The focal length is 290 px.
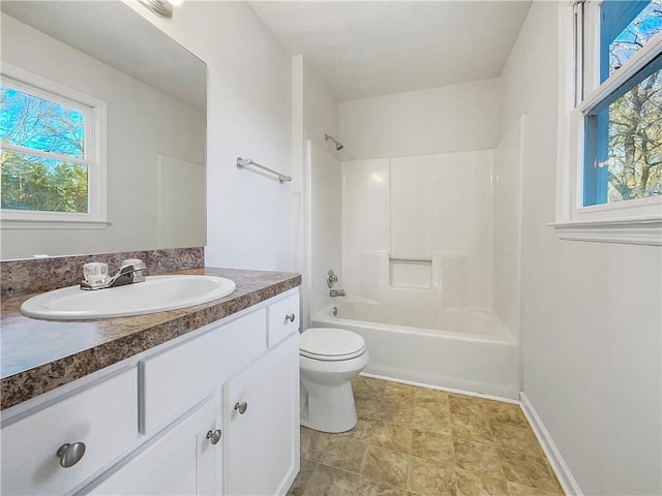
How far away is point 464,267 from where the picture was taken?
256 cm

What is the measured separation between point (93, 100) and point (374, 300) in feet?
7.94

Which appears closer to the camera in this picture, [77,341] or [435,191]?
[77,341]

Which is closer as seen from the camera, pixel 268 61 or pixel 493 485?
pixel 493 485

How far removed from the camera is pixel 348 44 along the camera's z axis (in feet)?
6.62

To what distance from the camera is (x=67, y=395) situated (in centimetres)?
41

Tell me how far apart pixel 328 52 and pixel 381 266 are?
1.83m

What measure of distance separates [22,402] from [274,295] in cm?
61

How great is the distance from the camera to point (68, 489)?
41 cm

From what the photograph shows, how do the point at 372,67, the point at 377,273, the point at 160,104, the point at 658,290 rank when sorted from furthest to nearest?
the point at 377,273
the point at 372,67
the point at 160,104
the point at 658,290

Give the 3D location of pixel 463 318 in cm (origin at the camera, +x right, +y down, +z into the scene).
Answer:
(115, 62, 248)

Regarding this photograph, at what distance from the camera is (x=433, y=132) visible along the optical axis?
8.79 feet

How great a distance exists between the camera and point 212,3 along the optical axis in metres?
1.42

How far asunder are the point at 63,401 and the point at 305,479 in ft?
3.82

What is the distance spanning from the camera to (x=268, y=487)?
0.95m

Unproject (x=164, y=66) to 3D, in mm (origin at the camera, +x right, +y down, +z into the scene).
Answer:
(-676, -739, 1165)

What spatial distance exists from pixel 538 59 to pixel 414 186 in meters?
1.29

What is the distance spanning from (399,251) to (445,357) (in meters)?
1.11

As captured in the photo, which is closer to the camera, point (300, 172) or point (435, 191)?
point (300, 172)

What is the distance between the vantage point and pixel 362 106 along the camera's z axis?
114 inches

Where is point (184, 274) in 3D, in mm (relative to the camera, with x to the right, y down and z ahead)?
(-568, 102, 1110)

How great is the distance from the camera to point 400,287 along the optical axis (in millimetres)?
2736

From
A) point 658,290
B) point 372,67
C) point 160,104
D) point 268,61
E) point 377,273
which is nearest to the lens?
point 658,290
